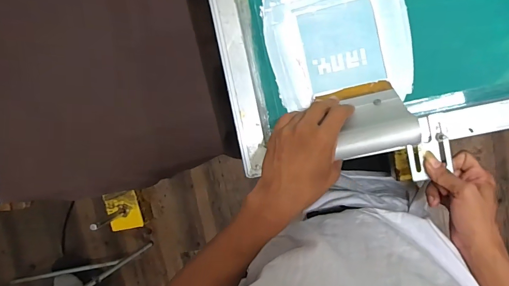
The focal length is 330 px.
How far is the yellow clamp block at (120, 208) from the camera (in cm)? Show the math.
Endpoints: (90, 225), (144, 225)
Real span ≈ 8.9 cm
Span in the image = 144 - 90 = 54 px
Distance = focal length · real span / span in the image = 330 · 8.9 / 54 = 54.4 cm
